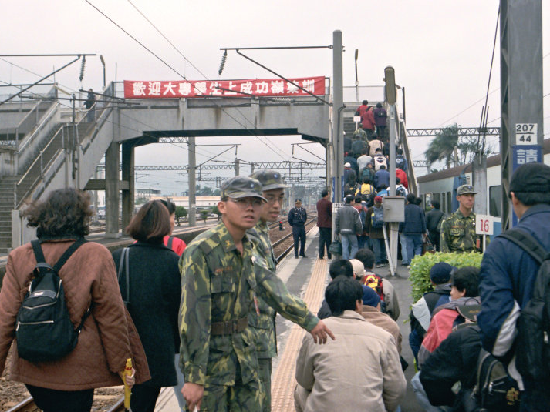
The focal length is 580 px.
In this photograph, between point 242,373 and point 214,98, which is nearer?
point 242,373

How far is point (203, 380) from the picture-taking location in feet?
9.31

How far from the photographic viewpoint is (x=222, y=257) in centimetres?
308

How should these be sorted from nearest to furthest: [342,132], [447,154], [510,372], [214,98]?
1. [510,372]
2. [342,132]
3. [214,98]
4. [447,154]

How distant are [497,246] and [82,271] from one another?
2.10m

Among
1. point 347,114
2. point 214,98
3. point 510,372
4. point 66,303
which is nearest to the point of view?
point 510,372

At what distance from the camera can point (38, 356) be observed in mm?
2901

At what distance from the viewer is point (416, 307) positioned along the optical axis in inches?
189

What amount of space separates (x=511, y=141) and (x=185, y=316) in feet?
12.7

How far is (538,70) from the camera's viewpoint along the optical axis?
209 inches

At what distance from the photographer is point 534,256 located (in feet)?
8.15

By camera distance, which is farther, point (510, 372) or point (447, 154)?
point (447, 154)

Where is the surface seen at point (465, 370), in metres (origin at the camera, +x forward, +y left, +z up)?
(2.99, -0.99, -0.86)

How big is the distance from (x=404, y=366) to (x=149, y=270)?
88.9 inches

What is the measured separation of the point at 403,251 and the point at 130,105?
58.7 feet

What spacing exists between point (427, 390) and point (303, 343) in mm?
804

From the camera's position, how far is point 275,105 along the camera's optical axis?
26425 mm

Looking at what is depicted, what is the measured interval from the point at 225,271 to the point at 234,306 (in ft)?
0.66

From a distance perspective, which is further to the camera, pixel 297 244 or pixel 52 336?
pixel 297 244

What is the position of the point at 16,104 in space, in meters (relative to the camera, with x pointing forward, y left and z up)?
(28.45, 12.61, 4.97)

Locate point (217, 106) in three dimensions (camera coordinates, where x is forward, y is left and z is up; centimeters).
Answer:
(2642, 264, 454)

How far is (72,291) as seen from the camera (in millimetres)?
3051

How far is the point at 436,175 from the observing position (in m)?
25.0
